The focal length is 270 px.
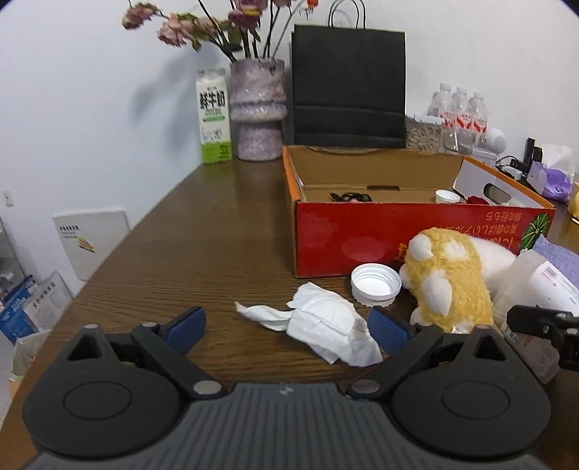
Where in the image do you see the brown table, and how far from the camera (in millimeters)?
[203, 252], 278 millimeters

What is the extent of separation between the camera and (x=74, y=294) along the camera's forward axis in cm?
104.4

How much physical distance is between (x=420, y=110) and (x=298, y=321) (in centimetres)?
71.8

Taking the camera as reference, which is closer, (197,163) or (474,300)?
(474,300)

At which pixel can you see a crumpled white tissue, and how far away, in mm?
[326, 325], 155 mm

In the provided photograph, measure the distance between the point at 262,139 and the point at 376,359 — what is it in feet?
1.774

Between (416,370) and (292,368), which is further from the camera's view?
(292,368)

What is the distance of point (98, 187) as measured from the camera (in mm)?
761

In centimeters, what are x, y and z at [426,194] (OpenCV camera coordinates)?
(23.6, -8.1, 41.1)

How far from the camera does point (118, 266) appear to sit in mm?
256

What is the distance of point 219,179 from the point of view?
0.496m

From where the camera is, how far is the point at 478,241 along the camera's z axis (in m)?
0.184

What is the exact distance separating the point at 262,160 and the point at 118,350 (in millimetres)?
574

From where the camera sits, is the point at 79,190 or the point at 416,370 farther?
the point at 79,190

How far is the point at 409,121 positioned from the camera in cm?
54.1

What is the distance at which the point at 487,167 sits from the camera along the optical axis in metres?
0.339

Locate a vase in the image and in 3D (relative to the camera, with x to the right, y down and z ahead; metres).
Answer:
[257,108], at (-0.065, -0.290, 0.532)

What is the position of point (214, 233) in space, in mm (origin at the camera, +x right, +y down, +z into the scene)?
(-87, -10, 313)

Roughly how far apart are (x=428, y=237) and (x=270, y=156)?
1.608 ft

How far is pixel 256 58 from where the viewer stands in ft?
1.555
